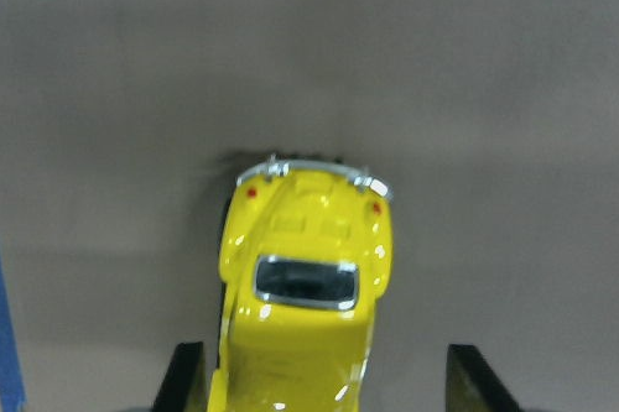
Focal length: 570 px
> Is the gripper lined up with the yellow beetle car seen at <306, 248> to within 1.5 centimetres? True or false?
false
